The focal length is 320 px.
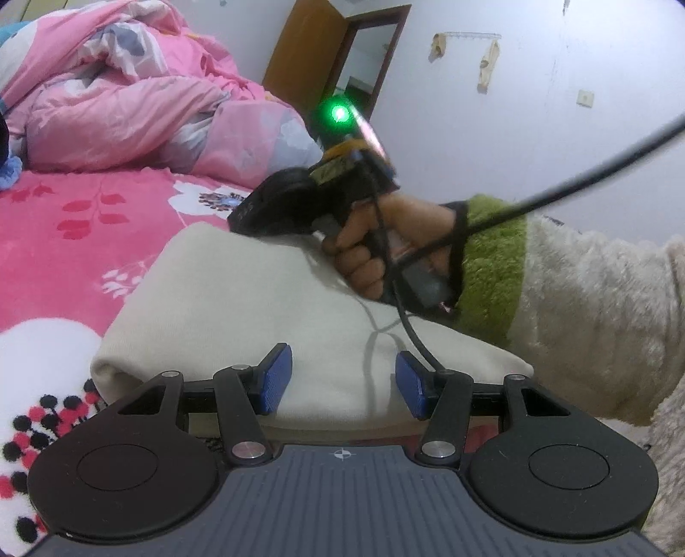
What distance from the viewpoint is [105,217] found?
0.328 m

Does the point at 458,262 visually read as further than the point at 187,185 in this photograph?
No

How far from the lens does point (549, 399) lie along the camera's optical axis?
75 millimetres

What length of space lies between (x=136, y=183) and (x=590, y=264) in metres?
0.660

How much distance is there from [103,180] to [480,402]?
657mm

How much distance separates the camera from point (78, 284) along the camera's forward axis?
0.624ft

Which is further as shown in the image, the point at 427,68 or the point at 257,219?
the point at 427,68

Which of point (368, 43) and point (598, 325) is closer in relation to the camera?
point (598, 325)

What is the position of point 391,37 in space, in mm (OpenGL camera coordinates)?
(371, 2016, -2029)

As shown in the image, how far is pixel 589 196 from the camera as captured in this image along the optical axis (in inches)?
43.35

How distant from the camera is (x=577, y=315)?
172 millimetres

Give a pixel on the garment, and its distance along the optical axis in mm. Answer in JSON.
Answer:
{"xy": [240, 309], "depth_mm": 161}

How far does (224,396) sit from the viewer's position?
8.2cm

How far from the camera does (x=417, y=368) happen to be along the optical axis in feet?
0.369

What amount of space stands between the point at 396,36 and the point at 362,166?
239.2cm

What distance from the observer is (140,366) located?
0.105 m

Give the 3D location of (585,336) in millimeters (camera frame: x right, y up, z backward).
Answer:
(161, -35, -170)

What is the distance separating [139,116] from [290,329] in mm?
661
